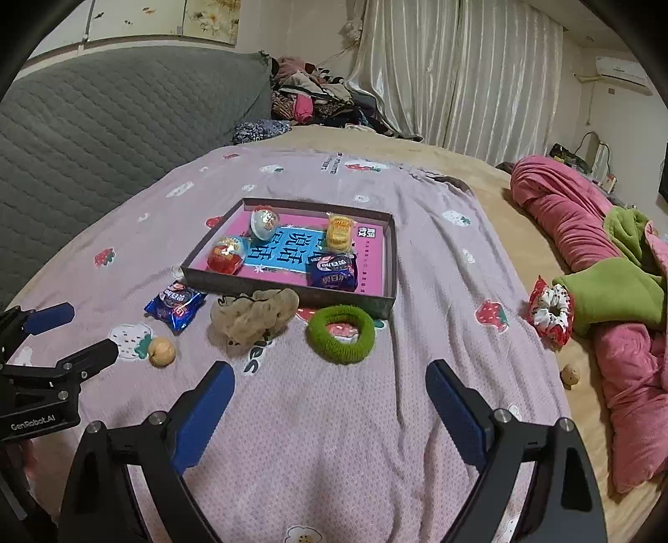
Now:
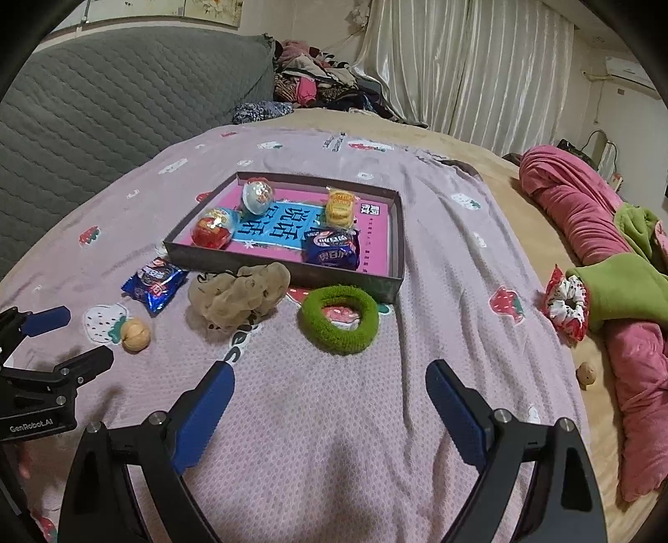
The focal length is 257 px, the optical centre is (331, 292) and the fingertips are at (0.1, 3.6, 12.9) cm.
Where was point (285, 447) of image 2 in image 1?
[300, 441]
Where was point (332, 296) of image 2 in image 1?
[335, 314]
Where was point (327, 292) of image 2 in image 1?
[330, 311]
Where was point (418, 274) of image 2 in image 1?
[410, 292]
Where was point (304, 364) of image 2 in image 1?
[312, 373]
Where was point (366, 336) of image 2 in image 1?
[364, 348]
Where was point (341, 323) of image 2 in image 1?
[343, 337]
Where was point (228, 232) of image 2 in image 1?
[240, 259]
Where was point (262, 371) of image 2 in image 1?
[278, 380]
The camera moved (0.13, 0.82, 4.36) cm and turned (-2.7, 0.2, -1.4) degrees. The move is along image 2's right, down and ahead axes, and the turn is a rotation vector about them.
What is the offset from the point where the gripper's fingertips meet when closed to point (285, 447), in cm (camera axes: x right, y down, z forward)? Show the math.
Same point in image 1: (300, 441)
Lens distortion: significant, but it mostly cancels in the depth
With the camera's turn undone = (300, 441) rotated by (2.7, -0.2, 1.4) degrees = (296, 425)
Parallax in y = 425 − 447 = -22 px
Pixels from centre = 425 − 292 = 133 px
Depth = (focal length × move down − pixels from centre × move ahead) / parallax = (257 × 0.82 − 133 × 4.36) / (-22) = (210.74 − 579.88) / (-22) = -369.14 / (-22) = 16.8 cm
Right of the camera ≈ -3.5 cm
Down from the camera ≈ 11.8 cm
From the fingertips = (right, down, depth) − fingertips = (-3.5, 11.8, 16.8) − (0.1, 3.6, 12.9) = (-3.6, 8.2, 3.9) cm
If I closed now, would that point be between the fingertips? no
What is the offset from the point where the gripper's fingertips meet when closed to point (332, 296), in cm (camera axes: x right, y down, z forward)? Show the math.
Same point in image 1: (335, 314)
Lens distortion: small
With the camera's turn undone = (335, 314) rotated by (2.7, -0.2, 1.4) degrees = (334, 302)
Parallax in y = 302 − 296 = 6 px, too small to triangulate
Depth ≈ 26.1 cm
Right of the camera = (x − centre x) × depth / focal length = (332 − 331) × 26.1 / 257 = 0.1 cm
Down from the camera = (y − centre y) × depth / focal length = (296 − 292) × 26.1 / 257 = 0.4 cm
From the fingertips = (right, down, depth) − fingertips = (0.1, 0.4, 26.1) − (0.1, 3.6, 12.9) = (0.0, -3.2, 13.2) cm
If I closed now, would that point be between the fingertips? no
